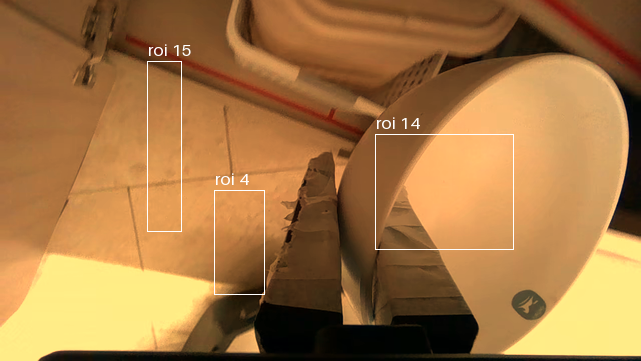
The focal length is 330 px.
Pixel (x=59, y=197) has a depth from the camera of 479mm.
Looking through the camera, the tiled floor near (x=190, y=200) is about 615mm away.
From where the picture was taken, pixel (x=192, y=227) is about 625mm away.
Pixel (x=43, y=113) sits 338mm from the camera.
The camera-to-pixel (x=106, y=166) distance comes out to 559mm.
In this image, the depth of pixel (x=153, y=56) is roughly 492mm.
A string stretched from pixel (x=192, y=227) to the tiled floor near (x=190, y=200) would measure 55mm.
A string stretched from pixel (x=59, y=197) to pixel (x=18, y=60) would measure 279mm.
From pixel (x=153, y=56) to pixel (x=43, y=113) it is 200mm.
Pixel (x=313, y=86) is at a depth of 385mm.
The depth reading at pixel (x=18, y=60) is 269mm.
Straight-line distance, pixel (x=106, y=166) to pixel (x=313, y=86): 412mm.
